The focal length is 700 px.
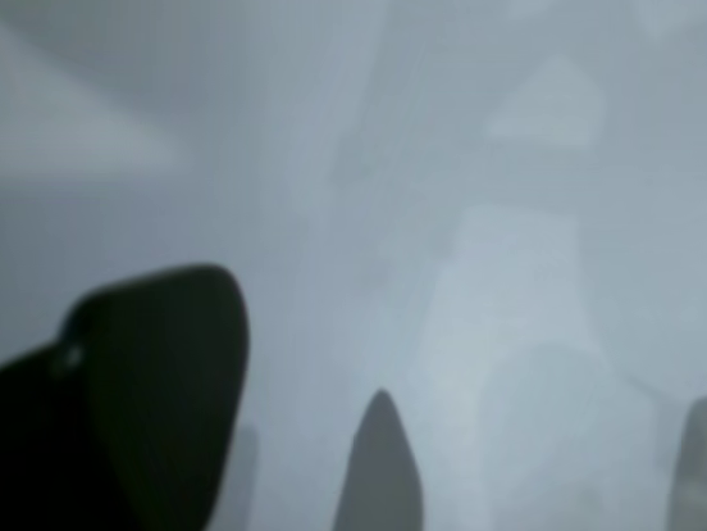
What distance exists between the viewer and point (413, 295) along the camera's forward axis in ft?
0.53

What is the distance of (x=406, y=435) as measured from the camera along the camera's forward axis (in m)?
0.15

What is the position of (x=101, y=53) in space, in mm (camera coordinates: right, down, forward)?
(-69, -60, 232)

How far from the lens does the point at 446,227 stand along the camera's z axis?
164 mm

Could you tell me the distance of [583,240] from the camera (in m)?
0.15

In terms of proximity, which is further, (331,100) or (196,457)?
(331,100)

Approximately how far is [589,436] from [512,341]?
27 millimetres

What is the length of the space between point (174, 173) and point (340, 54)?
53mm

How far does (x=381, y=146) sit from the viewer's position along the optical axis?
0.593 ft

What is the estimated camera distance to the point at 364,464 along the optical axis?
150 millimetres

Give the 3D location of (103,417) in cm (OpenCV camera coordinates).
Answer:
(-2.2, 1.4, 7.0)

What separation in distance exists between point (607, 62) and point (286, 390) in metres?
0.11

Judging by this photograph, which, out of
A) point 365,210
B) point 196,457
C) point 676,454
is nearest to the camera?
point 196,457

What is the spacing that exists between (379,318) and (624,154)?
2.65 inches

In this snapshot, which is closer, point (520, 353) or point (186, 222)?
point (520, 353)

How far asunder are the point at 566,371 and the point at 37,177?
158 millimetres

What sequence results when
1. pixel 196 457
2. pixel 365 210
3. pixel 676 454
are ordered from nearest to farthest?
pixel 196 457 → pixel 676 454 → pixel 365 210

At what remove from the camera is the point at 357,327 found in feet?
0.54

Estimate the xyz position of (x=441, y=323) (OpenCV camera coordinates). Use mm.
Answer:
(20, 13, 155)

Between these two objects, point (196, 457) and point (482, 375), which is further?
point (482, 375)

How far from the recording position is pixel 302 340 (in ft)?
0.55

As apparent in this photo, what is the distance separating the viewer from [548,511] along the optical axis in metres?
0.13
